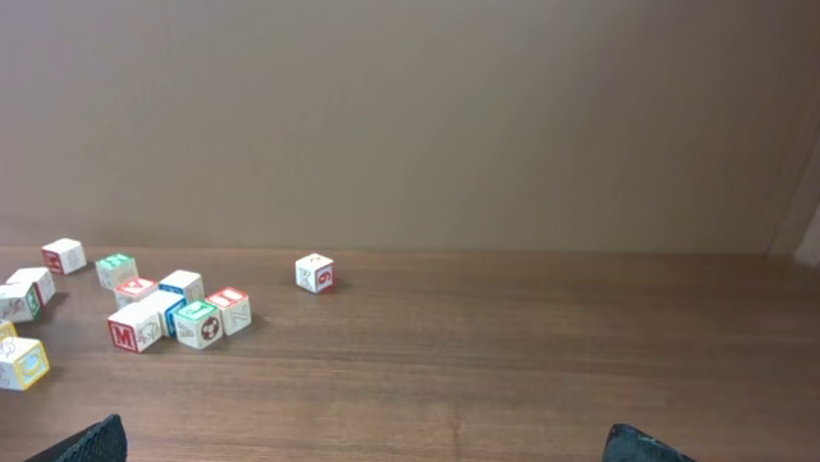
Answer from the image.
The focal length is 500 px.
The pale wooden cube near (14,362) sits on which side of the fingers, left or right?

Left!

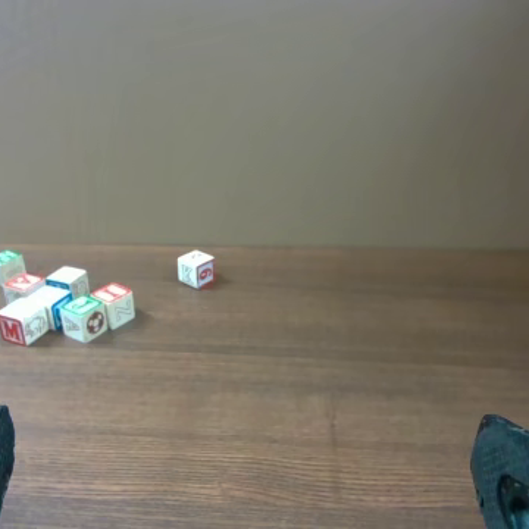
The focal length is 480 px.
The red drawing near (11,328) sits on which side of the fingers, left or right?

Left!

